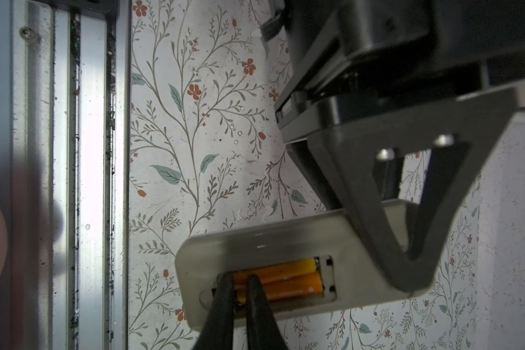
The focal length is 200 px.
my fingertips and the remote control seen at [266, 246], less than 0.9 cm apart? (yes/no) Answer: no
